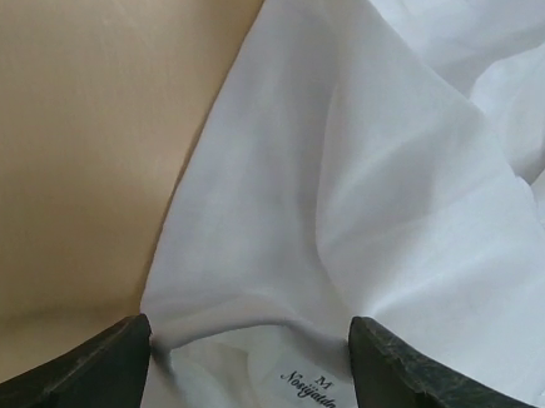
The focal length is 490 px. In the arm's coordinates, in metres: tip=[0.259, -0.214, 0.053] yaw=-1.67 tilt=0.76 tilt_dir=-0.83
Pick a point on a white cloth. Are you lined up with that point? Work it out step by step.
White cloth: at (424, 152)
Where the gripper would land, going straight down: (230, 312)
Gap right in the image ≈ 0.069 m
Gap up in the image ≈ 0.047 m
Image right, in the arm's axes = (cos(yaw), sin(yaw)) = (cos(-1.67), sin(-1.67)) = (-0.099, -0.995)
Image up, in the arm's axes = (-sin(yaw), cos(yaw)) = (0.995, -0.099)
Move = gap right × image right + gap up × image up = 0.069 × (-0.099, -0.995) + 0.047 × (0.995, -0.099) = (0.040, -0.073) m
New position = tip + move = (0.259, -0.214) + (0.040, -0.073) = (0.299, -0.287) m
Distance to move = √(0.040² + (-0.073)²) = 0.083 m
Lined up (within 0.02 m)? 0.083 ≥ 0.02, so no
